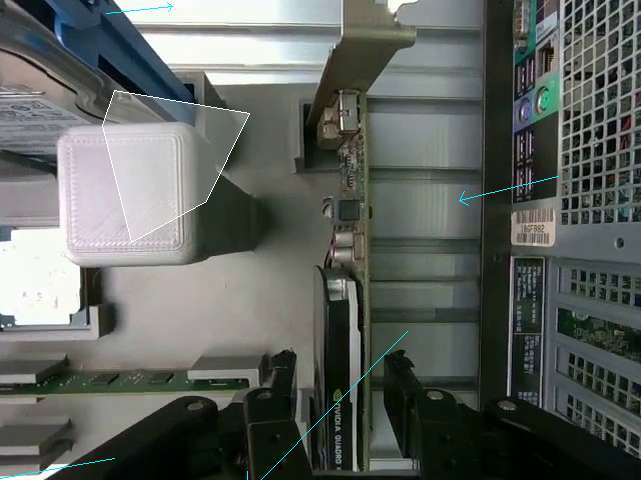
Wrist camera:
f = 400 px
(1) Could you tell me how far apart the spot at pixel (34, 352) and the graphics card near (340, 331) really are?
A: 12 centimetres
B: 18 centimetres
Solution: B: 18 centimetres
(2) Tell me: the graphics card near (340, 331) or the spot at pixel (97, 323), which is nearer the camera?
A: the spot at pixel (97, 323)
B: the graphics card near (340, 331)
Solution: B: the graphics card near (340, 331)
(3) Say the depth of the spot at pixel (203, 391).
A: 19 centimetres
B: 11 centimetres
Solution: A: 19 centimetres
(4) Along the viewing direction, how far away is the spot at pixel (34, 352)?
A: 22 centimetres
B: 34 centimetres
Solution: A: 22 centimetres
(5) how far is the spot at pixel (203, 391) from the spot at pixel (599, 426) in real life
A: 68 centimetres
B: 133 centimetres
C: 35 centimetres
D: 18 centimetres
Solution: D: 18 centimetres
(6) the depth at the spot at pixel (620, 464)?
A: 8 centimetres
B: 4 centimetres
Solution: A: 8 centimetres
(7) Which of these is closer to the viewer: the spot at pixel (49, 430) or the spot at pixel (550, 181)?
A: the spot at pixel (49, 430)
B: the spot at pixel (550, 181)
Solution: B: the spot at pixel (550, 181)
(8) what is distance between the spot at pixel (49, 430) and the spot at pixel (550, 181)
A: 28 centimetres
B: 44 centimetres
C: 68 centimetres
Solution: A: 28 centimetres
